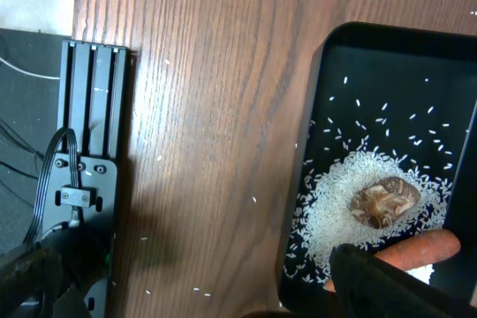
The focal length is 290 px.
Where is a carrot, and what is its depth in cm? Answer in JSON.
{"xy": [433, 246], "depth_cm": 27.7}
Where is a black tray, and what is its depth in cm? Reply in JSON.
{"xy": [409, 67], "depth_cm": 27.1}
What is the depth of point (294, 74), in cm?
27.9
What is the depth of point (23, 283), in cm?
7.4
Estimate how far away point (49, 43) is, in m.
0.768
